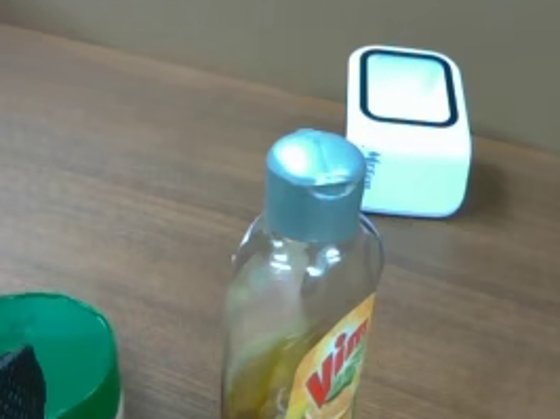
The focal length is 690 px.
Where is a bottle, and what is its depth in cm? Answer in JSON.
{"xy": [310, 253], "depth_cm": 21.0}
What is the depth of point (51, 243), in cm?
41.5
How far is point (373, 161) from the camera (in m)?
0.476
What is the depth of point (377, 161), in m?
0.476
